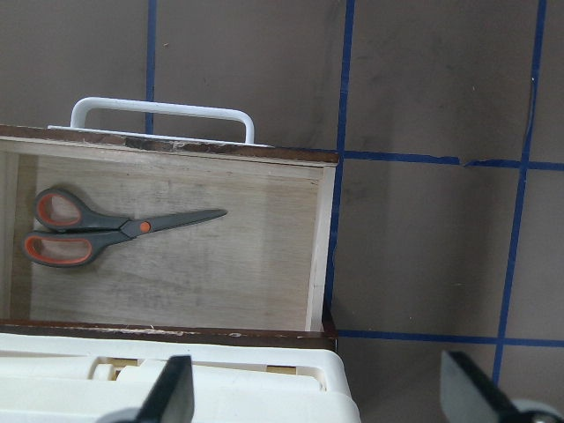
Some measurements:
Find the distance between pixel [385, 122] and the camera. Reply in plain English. The photo places pixel [385, 122] at a depth of 51 cm.
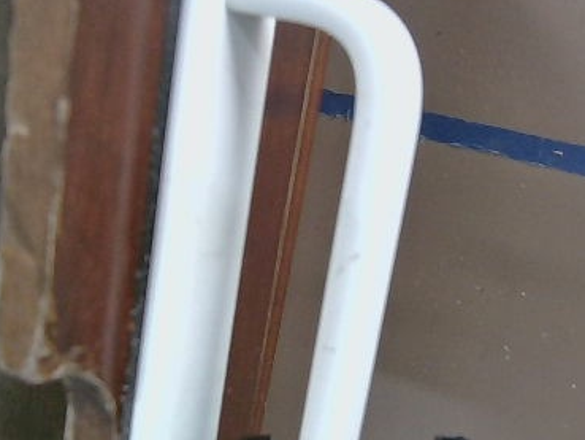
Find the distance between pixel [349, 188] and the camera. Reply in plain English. The photo places pixel [349, 188] at a depth of 13 cm.
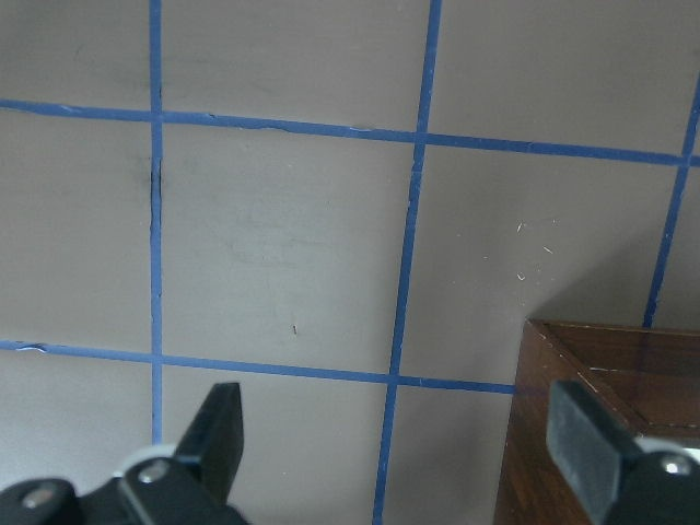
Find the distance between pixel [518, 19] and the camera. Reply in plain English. The photo places pixel [518, 19] at a depth of 44 cm.
